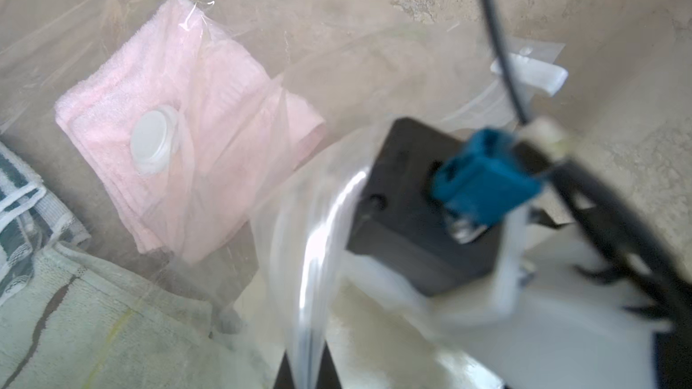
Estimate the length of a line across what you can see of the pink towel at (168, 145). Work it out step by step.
Physical size ≈ 16.0 cm
Edges: (111, 198), (259, 64)
Size in the image = sqrt((259 - 111)^2 + (198 - 64)^2) = 200 px
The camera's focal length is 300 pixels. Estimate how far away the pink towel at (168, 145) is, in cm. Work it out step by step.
Depth = focal length * physical size / size in the image = 300 * 16.0 / 200 = 24.0 cm
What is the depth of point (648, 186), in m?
0.248
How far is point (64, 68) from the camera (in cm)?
31.0
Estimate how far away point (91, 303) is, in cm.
21.0
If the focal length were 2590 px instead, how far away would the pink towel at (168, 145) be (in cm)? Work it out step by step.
Depth = focal length * physical size / size in the image = 2590 * 16.0 / 200 = 207.2 cm
